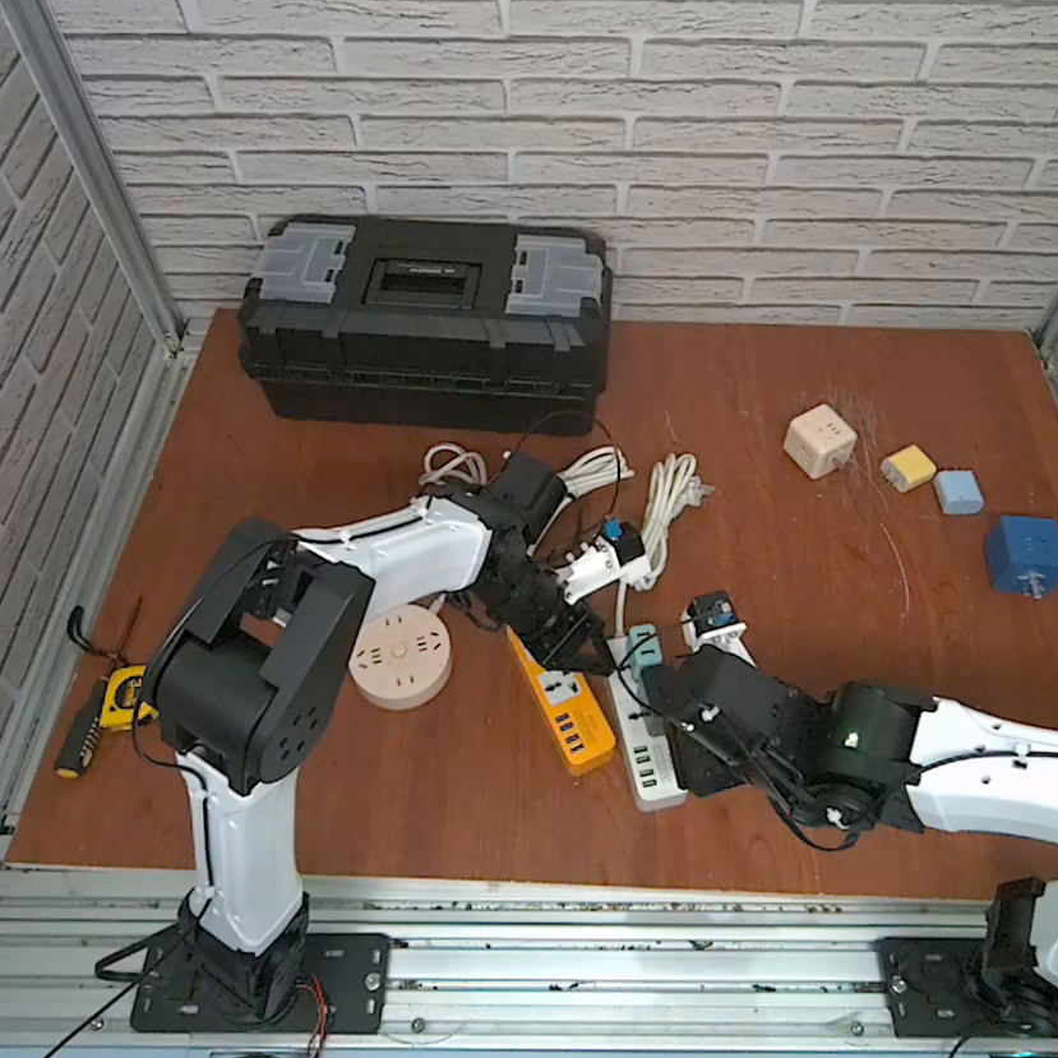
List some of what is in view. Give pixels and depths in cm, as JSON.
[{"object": "yellow charger plug", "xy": [906, 470], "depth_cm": 107.3}, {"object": "dark blue adapter plug", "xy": [1026, 557], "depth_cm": 96.3}, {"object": "black plastic toolbox", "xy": [415, 326], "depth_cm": 99.8}, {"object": "aluminium rail frame", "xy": [545, 1022], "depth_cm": 74.7}]
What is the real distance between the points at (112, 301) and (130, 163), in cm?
17.2
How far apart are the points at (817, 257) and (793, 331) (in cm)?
10.9
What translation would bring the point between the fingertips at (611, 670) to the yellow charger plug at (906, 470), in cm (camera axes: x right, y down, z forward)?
35.1, -18.4, 17.9
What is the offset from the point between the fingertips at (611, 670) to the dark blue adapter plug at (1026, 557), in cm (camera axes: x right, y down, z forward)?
43.6, -10.0, 6.9
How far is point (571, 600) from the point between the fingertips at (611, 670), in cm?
10.5
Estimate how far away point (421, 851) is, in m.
0.832
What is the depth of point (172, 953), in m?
0.765
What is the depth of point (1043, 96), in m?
1.010
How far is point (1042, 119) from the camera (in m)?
1.036
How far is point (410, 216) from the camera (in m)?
1.139
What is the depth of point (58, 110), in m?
0.984
